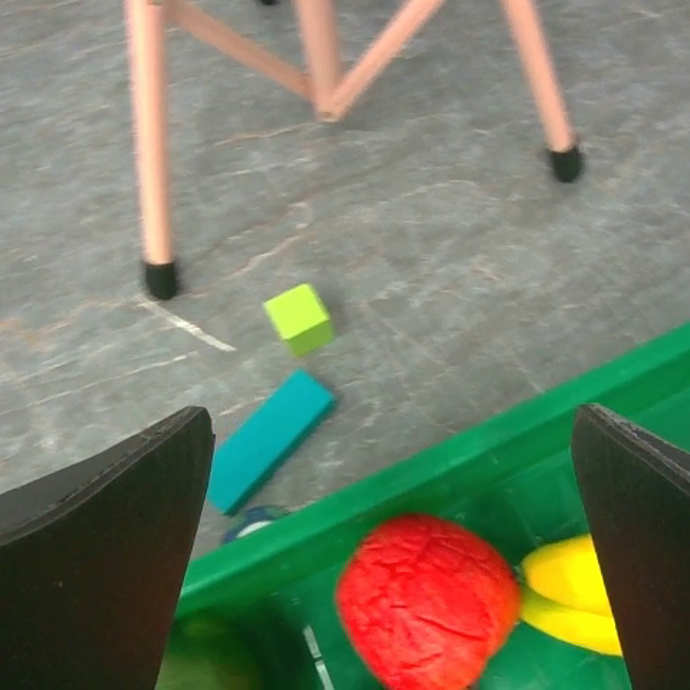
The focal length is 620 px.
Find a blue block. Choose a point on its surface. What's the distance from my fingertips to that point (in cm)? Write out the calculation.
Where the fingertips would meet: pixel (391, 418), depth ≈ 14.9 cm
Blue block: pixel (295, 408), depth ≈ 30.1 cm
Forward = object depth - fingertip depth = 30.1 - 14.9 = 15.2 cm
Right of the fingertips ≈ -4.8 cm
Down from the fingertips ≈ 1.3 cm
Total distance = √(forward² + right² + down²) = √(15.2² + (-4.8)² + 1.3²) = 16.0 cm
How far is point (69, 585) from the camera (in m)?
0.085
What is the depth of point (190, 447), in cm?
13.3
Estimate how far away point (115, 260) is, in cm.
36.1
